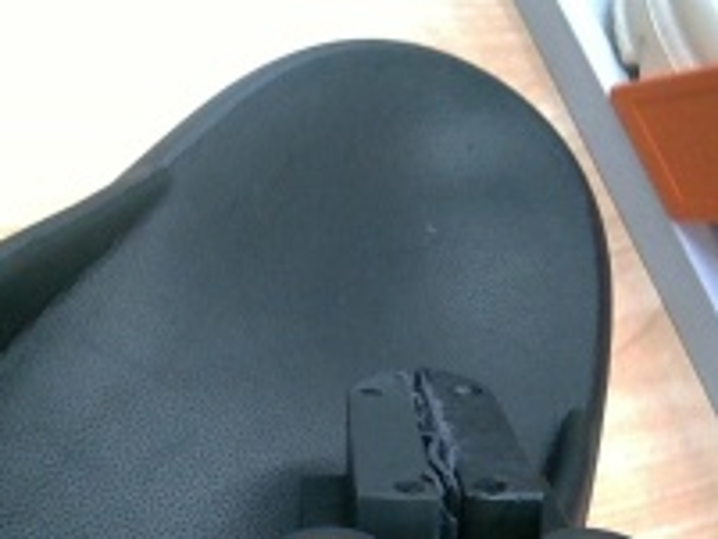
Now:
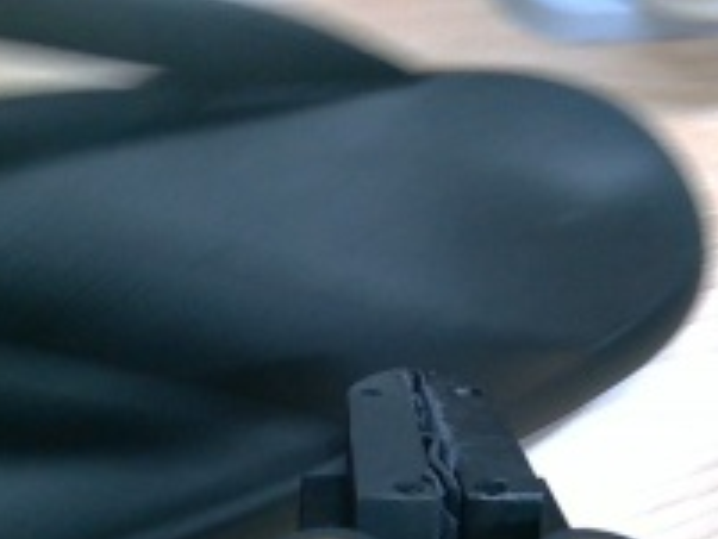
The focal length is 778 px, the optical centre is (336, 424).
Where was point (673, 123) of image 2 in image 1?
out of view
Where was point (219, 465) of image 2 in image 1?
out of view
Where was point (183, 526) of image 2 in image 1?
out of view
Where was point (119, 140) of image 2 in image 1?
out of view
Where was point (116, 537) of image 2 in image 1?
out of view
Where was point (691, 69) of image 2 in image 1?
out of view
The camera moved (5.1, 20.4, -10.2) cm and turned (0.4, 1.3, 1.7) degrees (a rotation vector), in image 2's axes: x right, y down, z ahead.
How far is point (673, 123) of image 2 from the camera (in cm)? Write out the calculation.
Same point in image 1: out of view, so can't triangulate
Estimated depth: about 24.7 cm
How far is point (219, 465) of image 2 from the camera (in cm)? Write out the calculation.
Same point in image 1: out of view, so can't triangulate
Estimated depth: about 13.7 cm
